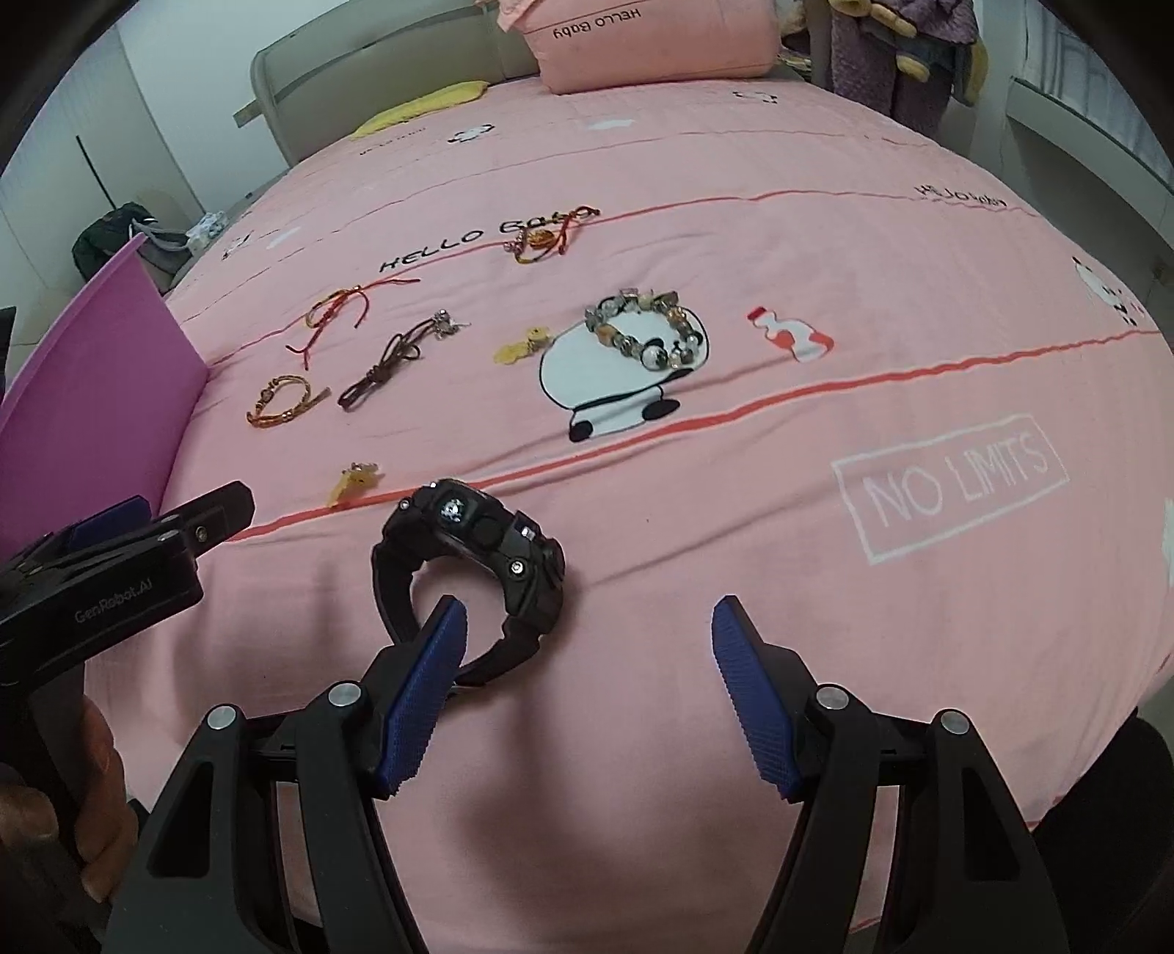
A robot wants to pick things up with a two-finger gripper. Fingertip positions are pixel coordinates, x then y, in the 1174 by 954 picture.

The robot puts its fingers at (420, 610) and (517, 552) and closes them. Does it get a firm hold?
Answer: No

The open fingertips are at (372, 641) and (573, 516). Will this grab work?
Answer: Yes

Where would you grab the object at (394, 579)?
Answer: [[396, 668], [539, 503]]

